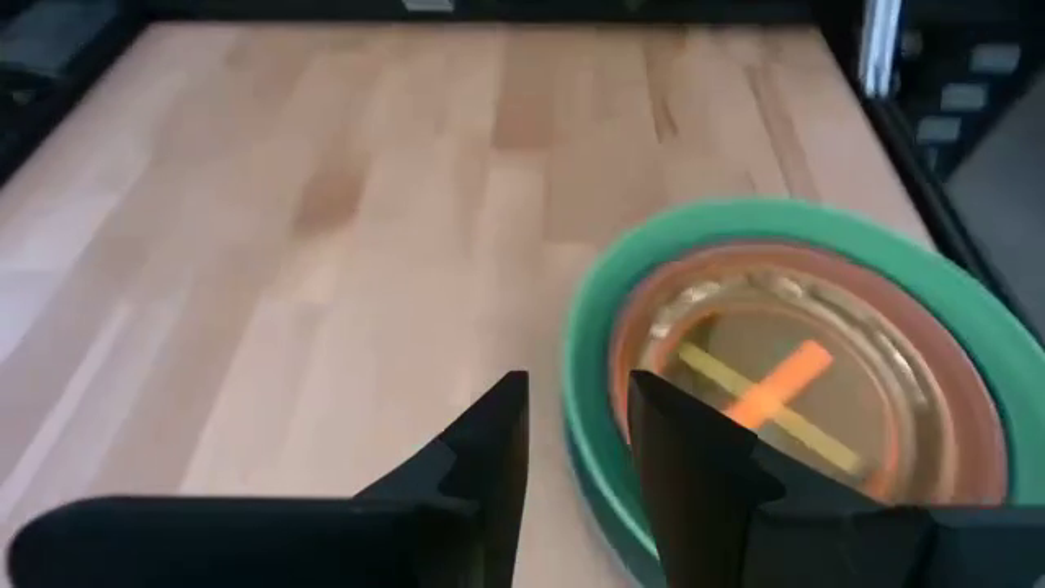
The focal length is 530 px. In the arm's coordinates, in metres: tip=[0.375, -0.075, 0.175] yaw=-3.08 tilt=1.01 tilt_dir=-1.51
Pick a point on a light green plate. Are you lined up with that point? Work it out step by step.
Light green plate: at (768, 229)
Spot straight below the gripper: (546, 572)
Gap right in the picture ~ 0.142 m
Gap up in the picture ~ 0.187 m
Picture right, in the arm's axes = (cos(yaw), sin(yaw)) = (cos(-3.08), sin(-3.08)) = (-0.998, -0.062)
Picture up, in the arm's axes = (-sin(yaw), cos(yaw)) = (0.062, -0.998)
Move = gap right * picture right + gap up * picture up = 0.142 * (-0.998, -0.062) + 0.187 * (0.062, -0.998) = (-0.130, -0.195) m
Target = tip + move = (0.375, -0.075) + (-0.130, -0.195) = (0.245, -0.270) m
Length of the move = sqrt((-0.130)**2 + (-0.195)**2) = 0.234 m
Lined up (within 0.02 m)? 0.234 >= 0.02, so no
